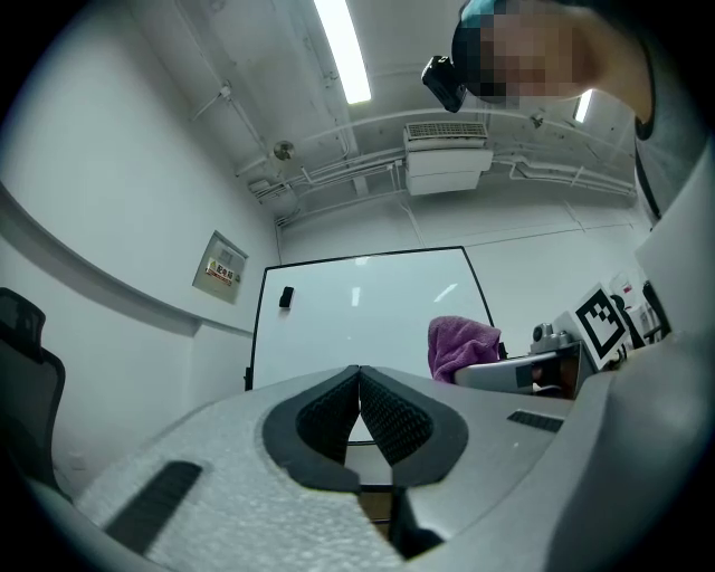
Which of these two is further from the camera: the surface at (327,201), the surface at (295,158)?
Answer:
surface at (327,201)
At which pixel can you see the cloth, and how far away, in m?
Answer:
(460,345), 0.15 m
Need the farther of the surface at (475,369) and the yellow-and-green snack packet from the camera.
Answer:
yellow-and-green snack packet not visible
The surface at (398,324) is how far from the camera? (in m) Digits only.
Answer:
0.74
